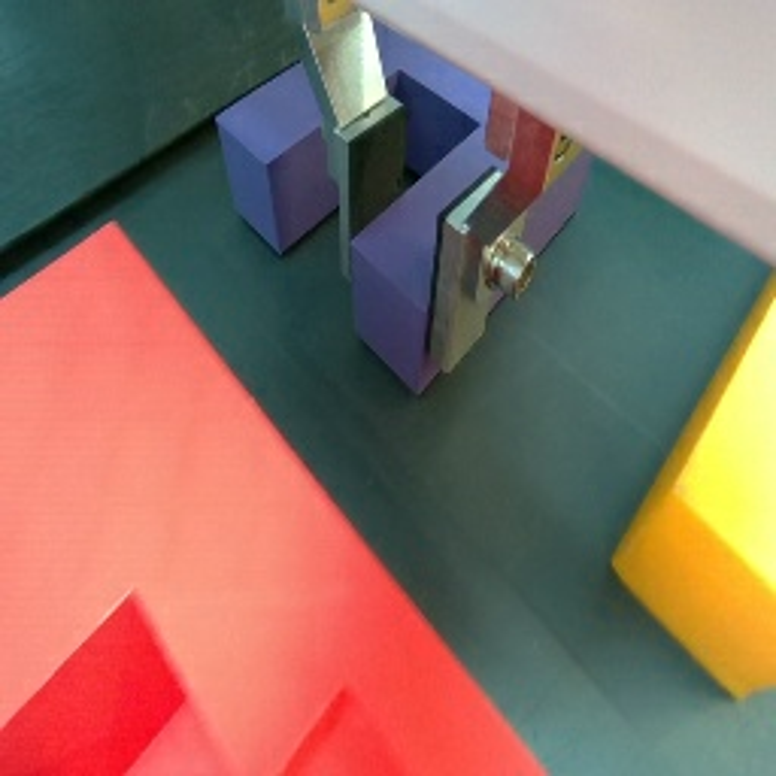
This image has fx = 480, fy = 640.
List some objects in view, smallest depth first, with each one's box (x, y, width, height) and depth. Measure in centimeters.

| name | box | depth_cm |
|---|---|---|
| red block | [0, 227, 543, 549] | 7.5 |
| yellow block | [612, 279, 164, 418] | 10.4 |

